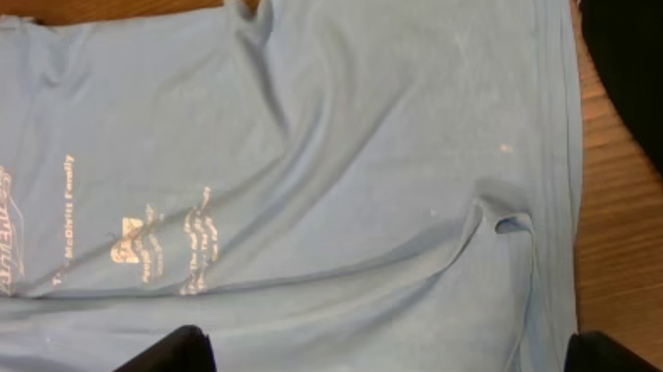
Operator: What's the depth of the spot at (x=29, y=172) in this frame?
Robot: 17.8 inches
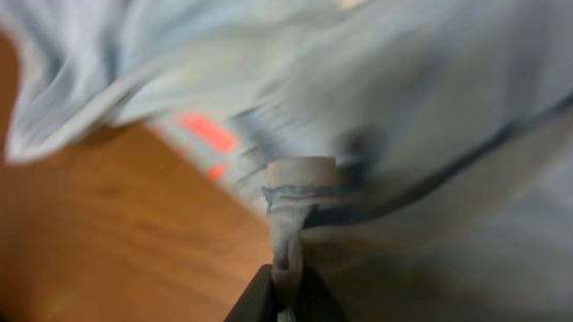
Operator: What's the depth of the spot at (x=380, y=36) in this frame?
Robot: 5.1 inches
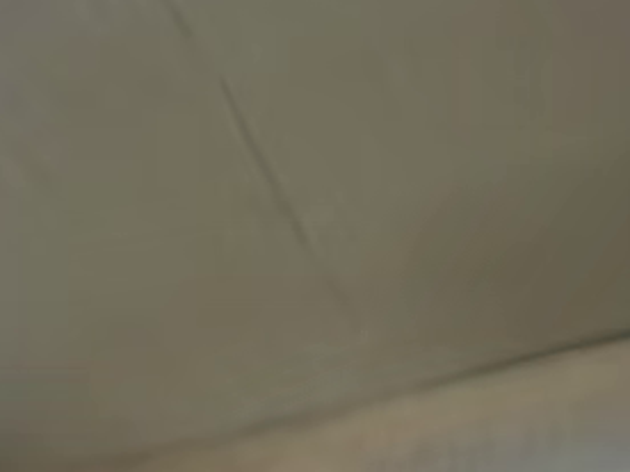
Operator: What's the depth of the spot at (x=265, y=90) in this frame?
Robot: 18.4 inches
